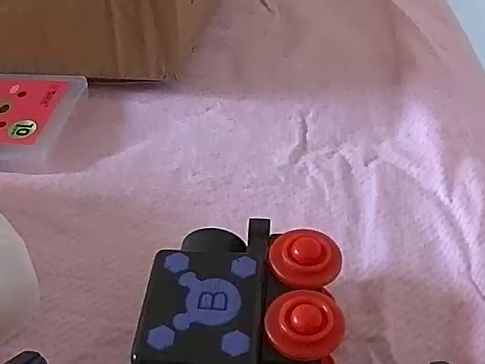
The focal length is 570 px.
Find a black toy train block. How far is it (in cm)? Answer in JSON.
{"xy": [240, 329], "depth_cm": 13.3}
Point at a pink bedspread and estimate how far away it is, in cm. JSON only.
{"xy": [334, 100], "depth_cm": 24.4}
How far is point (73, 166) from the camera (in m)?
0.210
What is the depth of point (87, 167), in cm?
21.1
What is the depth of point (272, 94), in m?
0.245
